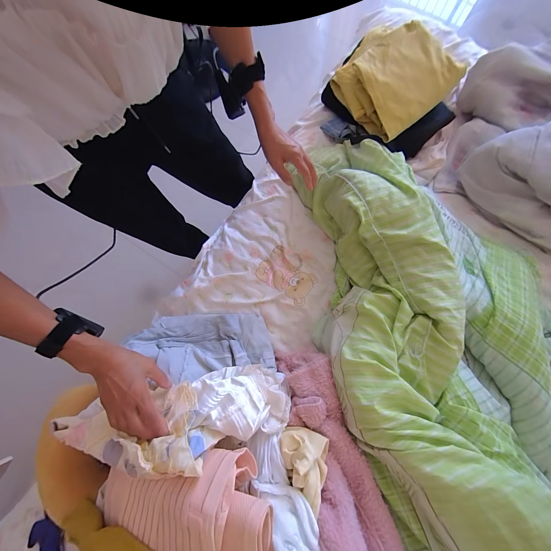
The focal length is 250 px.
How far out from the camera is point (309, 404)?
441mm

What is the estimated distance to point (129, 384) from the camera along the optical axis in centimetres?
35.6

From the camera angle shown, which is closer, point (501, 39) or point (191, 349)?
point (191, 349)

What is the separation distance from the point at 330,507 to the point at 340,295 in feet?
1.230

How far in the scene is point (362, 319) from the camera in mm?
483

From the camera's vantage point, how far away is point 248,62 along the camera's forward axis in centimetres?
38.4

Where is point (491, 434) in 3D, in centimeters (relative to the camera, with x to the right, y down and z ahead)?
(36.1, 26.6, 40.9)

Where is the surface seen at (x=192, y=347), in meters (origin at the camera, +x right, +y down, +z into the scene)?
(-0.173, 0.150, 0.509)

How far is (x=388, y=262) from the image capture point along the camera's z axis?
50.0cm

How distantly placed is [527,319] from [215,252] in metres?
0.654

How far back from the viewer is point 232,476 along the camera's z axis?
0.343 meters

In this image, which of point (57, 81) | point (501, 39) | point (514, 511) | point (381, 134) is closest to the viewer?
point (57, 81)

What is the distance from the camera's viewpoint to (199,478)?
341 millimetres

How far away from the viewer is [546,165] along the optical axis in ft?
1.776

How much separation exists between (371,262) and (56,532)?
0.811 m

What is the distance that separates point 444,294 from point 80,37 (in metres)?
0.569

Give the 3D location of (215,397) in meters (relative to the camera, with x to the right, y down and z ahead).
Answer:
(-0.101, 0.207, 0.416)

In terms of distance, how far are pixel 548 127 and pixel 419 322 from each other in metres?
0.549

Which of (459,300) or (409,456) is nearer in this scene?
(409,456)

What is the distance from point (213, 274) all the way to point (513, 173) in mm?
726

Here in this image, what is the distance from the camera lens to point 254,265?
59.5 centimetres

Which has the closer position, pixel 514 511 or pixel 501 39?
pixel 514 511

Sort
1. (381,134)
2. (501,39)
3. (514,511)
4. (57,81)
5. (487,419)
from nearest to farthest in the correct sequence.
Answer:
1. (57,81)
2. (514,511)
3. (487,419)
4. (381,134)
5. (501,39)
